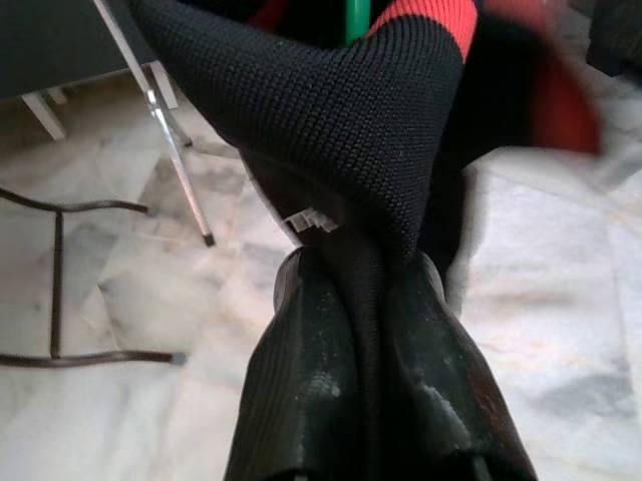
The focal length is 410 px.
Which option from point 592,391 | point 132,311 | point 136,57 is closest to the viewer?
point 592,391

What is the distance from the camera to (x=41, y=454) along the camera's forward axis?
763 mm

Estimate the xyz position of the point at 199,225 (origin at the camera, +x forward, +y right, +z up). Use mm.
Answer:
(1054, -332, 33)

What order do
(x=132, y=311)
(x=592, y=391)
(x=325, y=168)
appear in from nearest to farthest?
(x=325, y=168)
(x=592, y=391)
(x=132, y=311)

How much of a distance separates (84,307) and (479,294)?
35.12 inches

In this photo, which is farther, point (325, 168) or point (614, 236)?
point (614, 236)

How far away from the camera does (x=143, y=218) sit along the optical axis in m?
1.087

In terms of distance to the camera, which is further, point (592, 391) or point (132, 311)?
point (132, 311)

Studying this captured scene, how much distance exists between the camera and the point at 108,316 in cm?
90.5

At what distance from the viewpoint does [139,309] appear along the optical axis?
0.913 meters

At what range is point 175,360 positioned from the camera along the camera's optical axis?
2.746 ft

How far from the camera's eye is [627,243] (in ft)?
3.047

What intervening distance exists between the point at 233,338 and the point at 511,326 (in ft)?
1.903

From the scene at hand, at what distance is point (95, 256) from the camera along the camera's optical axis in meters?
1.014

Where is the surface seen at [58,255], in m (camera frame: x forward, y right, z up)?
(0.857, -0.572, -0.036)

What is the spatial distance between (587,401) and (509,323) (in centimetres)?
18.7

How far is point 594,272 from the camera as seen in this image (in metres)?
0.890

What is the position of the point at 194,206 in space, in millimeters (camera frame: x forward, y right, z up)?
(968, -317, 76)

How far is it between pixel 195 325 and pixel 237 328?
0.096m

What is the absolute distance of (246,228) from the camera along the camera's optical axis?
1040 millimetres

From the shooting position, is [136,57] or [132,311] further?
[136,57]

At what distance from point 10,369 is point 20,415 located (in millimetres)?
107

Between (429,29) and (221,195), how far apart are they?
43.56 inches
